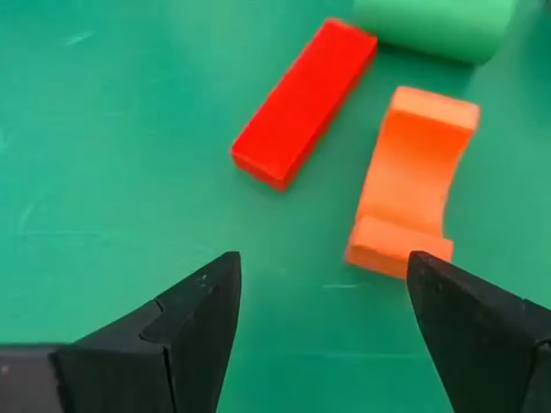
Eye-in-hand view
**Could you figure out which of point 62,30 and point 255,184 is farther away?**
point 62,30

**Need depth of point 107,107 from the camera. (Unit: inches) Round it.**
7 inches

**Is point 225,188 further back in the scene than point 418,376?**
yes

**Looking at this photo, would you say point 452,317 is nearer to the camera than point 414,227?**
yes

